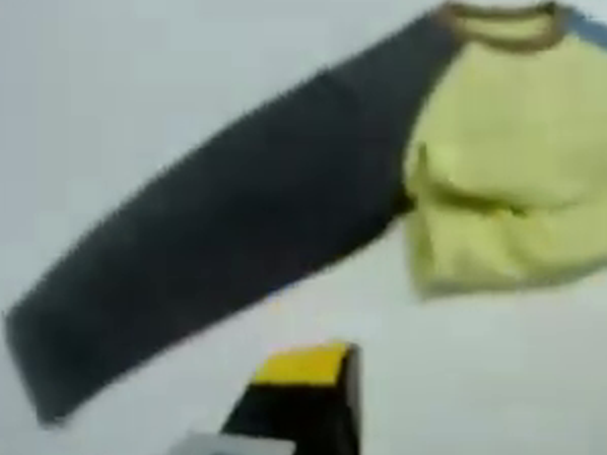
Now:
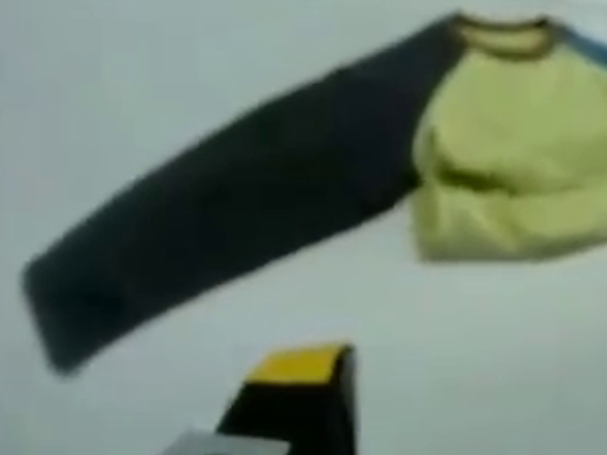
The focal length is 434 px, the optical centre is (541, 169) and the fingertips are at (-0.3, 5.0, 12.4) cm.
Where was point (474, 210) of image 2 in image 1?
[474, 235]
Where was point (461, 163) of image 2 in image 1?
[458, 180]
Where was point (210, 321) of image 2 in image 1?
[199, 365]
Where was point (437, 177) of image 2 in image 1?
[432, 198]
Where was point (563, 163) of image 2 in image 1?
[574, 171]
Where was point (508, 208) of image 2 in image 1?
[513, 229]
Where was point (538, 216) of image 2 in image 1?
[548, 236]
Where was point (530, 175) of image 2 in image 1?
[538, 188]
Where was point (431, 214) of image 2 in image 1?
[426, 242]
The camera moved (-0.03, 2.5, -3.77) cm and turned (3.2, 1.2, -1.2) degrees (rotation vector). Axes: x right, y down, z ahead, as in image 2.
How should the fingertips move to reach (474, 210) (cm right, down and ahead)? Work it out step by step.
Same point in image 1: (474, 235)
Lens distortion: small
With the camera's turn undone = (474, 235) rotated by (-3.2, -1.2, 1.2) degrees = (462, 259)
Shift in y = 259 − 210 = 49 px
Pixels from centre = 259 − 169 = 90 px
Depth = (focal length × move down − pixels from centre × move ahead) / shift = (434 × 2.5 − 90 × (-3.77)) / 49 = (1085 − (-339.3)) / 49 = 1424.3 / 49 = 29.1 cm
Right of the camera = (x − centre x) × depth / focal length = (474 − 541) × 29.1 / 434 = -4.5 cm
Down from the camera = (y − centre y) × depth / focal length = (210 − 169) × 29.1 / 434 = 2.7 cm
Offset = (right, down, depth) − fingertips = (-4.5, 2.7, 29.1) − (-0.3, 5.0, 12.4) = (-4.2, -2.3, 16.7) cm
If I closed now, would that point be between the fingertips? no
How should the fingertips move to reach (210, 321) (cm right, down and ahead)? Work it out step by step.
Same point in image 1: (199, 365)
Lens distortion: too large to triangulate
Estimated depth ≈ 18.3 cm
Right of the camera ≈ -19.0 cm
Down from the camera ≈ 8.7 cm
Offset = (right, down, depth) − fingertips = (-19.0, 8.7, 18.3) − (-0.3, 5.0, 12.4) = (-18.7, 3.7, 5.9) cm
If I closed now, would that point be between the fingertips? no
